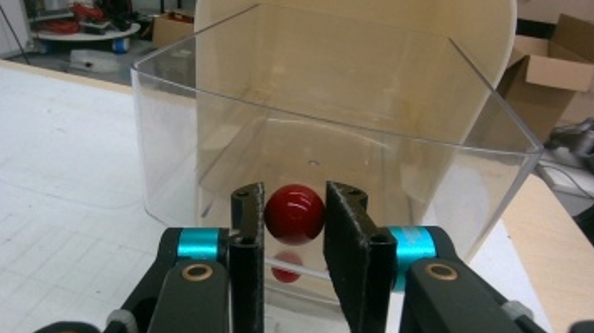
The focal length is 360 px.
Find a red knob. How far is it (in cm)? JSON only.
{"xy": [291, 216], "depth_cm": 10.7}
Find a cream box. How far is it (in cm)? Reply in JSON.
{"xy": [372, 101], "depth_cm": 30.0}
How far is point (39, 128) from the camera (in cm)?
39.9
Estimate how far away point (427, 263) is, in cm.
7.3
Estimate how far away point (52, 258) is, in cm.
25.5
